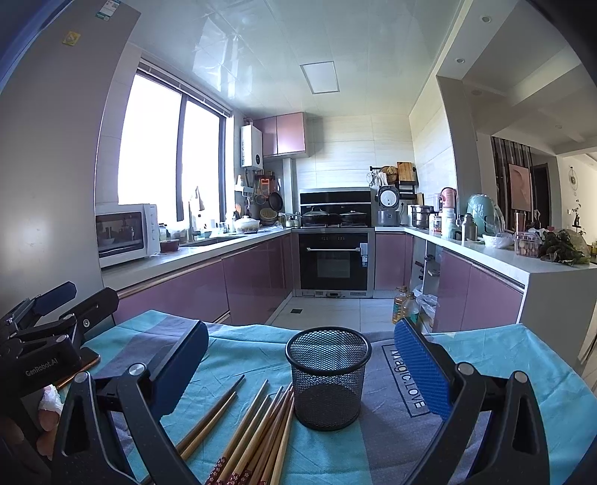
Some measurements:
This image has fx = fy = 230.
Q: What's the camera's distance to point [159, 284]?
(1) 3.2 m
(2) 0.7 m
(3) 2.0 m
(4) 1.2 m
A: 2
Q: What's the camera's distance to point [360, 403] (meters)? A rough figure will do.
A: 0.2 m
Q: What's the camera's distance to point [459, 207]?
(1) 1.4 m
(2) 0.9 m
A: 1
